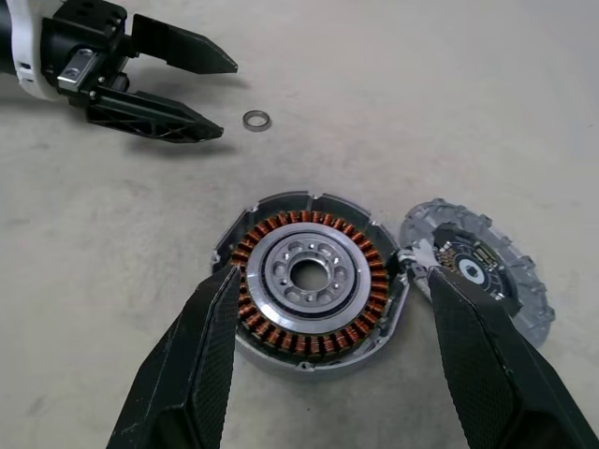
In camera coordinates, point 497,400 has a depth of 2.6 in.
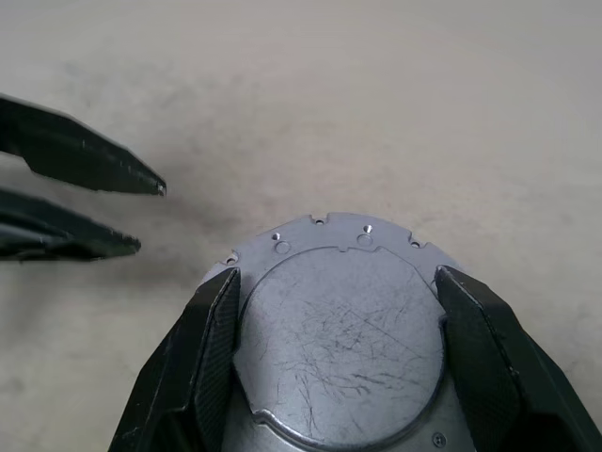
In camera coordinates, the grey lid at 339,348 has a depth of 3.6 in.
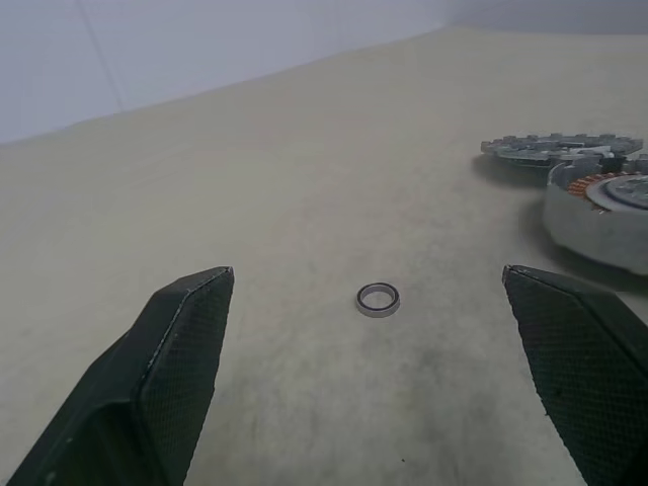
In camera coordinates, point 105,353 has a depth of 2.5 in.
